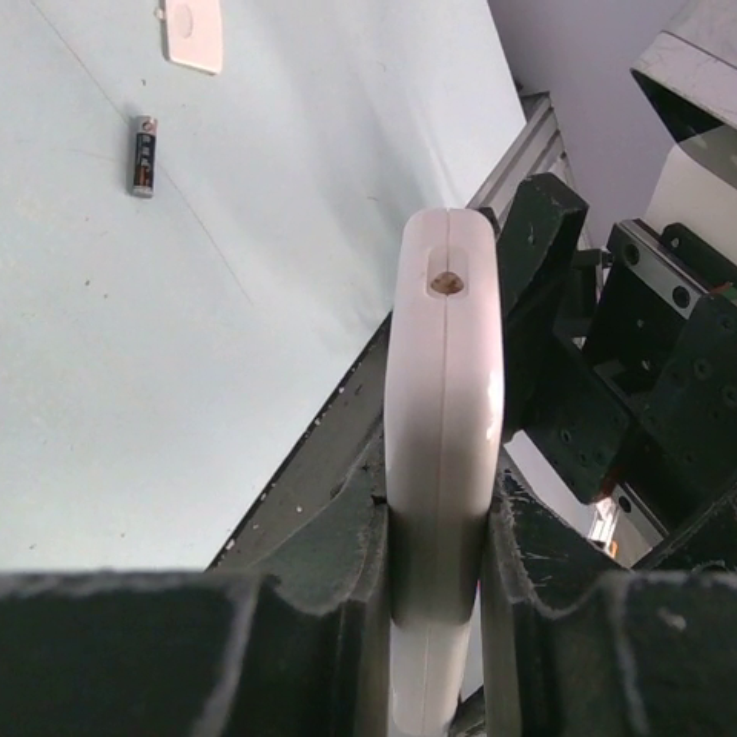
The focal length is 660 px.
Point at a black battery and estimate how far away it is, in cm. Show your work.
Position in the image: (146, 123)
Edge pixels: (141, 197), (147, 117)
Apparent span = sqrt((147 - 141)^2 + (197 - 117)^2) = 80 px
Actual span: about 4.3 cm
Depth = focal length * actual span / apparent span = 660 * 4.3 / 80 = 35.5 cm
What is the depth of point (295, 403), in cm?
45.2
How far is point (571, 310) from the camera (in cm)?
21.6
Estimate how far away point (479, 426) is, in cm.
9.1
